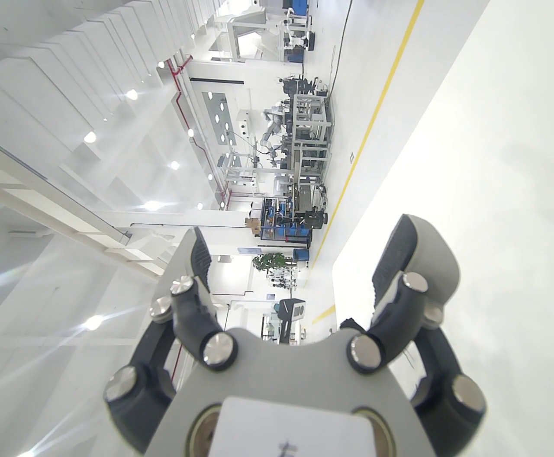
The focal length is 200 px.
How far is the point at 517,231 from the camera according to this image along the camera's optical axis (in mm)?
190

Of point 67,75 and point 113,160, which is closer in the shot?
point 67,75

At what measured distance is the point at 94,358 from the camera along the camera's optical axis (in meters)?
3.97

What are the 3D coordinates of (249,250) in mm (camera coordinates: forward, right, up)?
(5714, -1309, -1094)

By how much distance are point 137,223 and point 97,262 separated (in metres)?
1.16

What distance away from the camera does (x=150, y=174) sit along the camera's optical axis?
542.6cm

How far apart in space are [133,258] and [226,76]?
245.02 inches

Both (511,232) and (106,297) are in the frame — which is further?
(106,297)

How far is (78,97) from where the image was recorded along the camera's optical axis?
10.073 feet

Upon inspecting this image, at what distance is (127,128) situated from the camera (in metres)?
4.36

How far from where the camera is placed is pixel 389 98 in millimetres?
1847

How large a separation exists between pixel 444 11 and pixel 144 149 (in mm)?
6360

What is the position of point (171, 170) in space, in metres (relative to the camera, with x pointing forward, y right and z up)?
(5.894, -3.751, 1.325)

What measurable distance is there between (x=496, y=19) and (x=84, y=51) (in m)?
5.09

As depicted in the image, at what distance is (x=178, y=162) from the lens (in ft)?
20.09

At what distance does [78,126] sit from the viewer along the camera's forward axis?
3.21m

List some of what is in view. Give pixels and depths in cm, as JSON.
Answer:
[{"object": "white label", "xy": [294, 421], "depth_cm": 4.3}]

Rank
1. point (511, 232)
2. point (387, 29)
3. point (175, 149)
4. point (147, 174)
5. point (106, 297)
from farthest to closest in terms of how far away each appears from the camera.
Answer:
point (175, 149)
point (147, 174)
point (106, 297)
point (387, 29)
point (511, 232)
